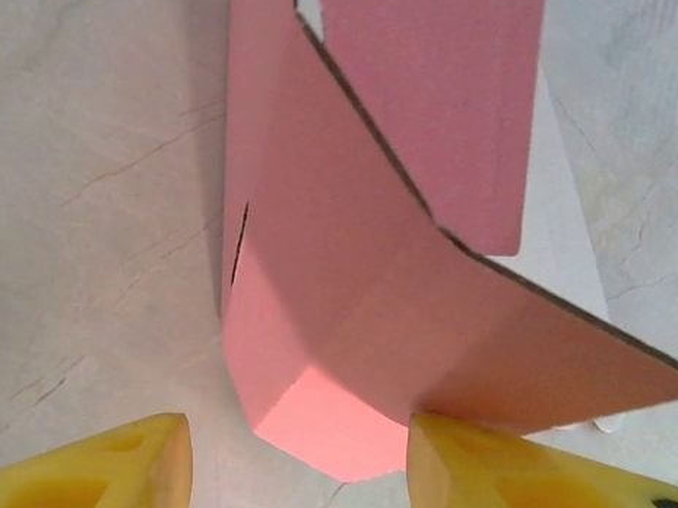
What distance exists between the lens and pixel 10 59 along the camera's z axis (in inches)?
6.79

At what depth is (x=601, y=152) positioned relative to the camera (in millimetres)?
335

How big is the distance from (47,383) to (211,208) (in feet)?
0.244

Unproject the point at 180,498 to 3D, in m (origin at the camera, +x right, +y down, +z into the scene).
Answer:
(-0.024, 0.037, 0.086)

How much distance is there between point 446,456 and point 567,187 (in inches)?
10.07

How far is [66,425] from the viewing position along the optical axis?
144mm

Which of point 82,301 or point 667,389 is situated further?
point 82,301

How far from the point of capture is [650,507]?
6.6 centimetres

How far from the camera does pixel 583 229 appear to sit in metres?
0.295

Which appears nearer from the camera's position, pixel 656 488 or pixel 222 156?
pixel 656 488

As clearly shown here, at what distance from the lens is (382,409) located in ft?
0.332

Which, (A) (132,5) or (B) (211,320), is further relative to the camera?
(A) (132,5)

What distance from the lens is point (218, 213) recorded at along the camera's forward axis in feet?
0.628

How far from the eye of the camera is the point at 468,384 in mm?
81

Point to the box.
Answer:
(390,126)

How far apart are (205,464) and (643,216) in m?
0.279

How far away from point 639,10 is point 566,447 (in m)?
0.370

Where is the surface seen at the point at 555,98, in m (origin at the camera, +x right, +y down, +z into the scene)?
(0.123, -0.089, 0.332)
